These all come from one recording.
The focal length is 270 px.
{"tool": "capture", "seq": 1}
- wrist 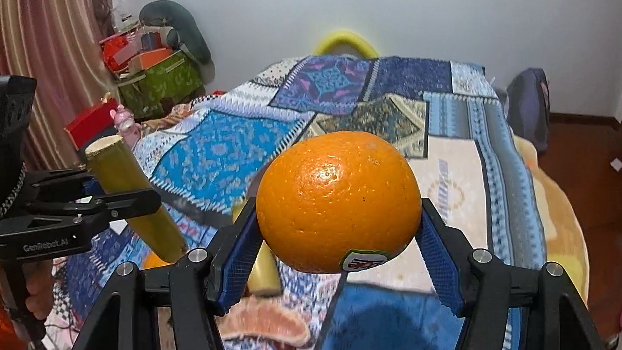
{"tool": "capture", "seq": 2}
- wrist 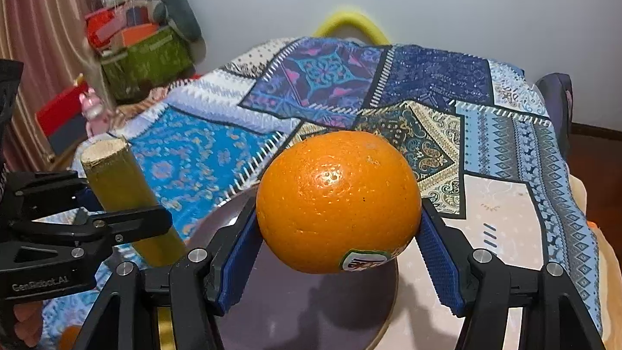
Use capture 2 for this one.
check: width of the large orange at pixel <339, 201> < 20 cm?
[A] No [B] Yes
B
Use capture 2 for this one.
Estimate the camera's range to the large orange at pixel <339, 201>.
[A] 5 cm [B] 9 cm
B
